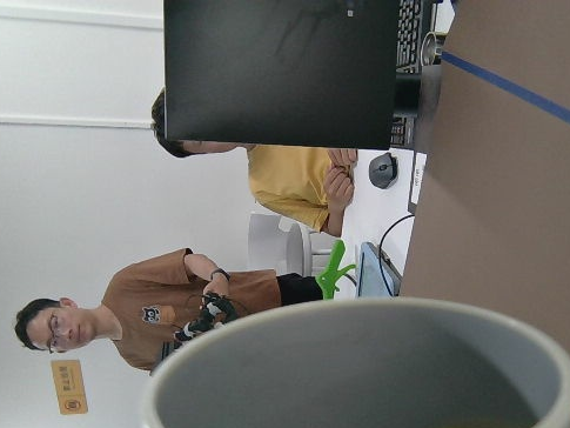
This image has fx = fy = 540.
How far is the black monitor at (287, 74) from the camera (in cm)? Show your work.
Physical span ≈ 31.3 cm
Edges: (166, 74), (395, 74)
Apparent span = 395 − 166 = 229 px
Distance = focal length × physical span / apparent span = 540 × 31.3 / 229 = 73.8 cm
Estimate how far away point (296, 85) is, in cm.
73.9
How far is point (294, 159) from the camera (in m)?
1.581
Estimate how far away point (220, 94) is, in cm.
71.6
